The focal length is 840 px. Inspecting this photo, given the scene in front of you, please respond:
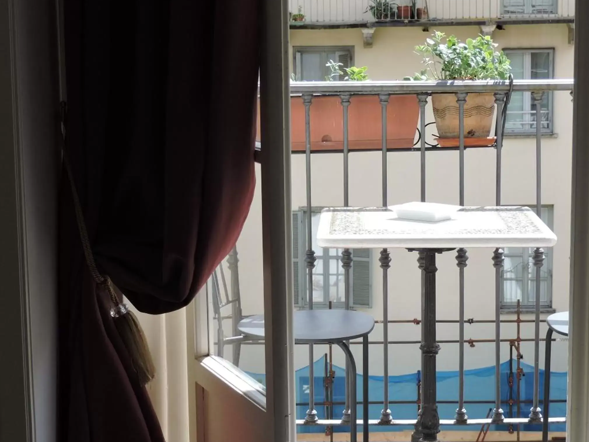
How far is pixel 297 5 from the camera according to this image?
984 centimetres

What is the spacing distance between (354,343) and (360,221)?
1.59m

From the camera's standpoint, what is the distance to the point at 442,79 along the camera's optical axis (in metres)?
3.46

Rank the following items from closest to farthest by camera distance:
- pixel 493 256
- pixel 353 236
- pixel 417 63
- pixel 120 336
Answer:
pixel 120 336 < pixel 353 236 < pixel 493 256 < pixel 417 63

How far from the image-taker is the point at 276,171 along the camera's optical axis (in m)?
1.92

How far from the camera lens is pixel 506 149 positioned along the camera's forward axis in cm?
926

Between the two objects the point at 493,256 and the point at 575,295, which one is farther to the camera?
the point at 493,256

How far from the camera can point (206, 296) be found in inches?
88.6

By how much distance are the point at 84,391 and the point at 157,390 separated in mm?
301

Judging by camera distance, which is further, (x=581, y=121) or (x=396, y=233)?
(x=396, y=233)

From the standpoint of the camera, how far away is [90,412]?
1.95 metres

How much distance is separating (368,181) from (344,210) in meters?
6.25

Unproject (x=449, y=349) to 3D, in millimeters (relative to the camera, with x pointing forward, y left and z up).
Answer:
(9123, -1688, -1402)

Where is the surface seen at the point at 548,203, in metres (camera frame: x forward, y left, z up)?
(9.00, -2.75, 0.19)

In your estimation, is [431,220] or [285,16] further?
[431,220]

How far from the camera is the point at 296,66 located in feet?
32.4

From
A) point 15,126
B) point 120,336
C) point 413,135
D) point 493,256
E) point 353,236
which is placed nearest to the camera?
point 15,126

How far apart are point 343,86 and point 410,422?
1.34m

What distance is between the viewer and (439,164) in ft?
30.9

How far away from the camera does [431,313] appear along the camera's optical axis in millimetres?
2840

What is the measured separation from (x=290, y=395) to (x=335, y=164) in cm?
709

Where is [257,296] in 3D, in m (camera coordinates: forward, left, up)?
(2.07, 0.09, -0.19)

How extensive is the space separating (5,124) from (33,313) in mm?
402
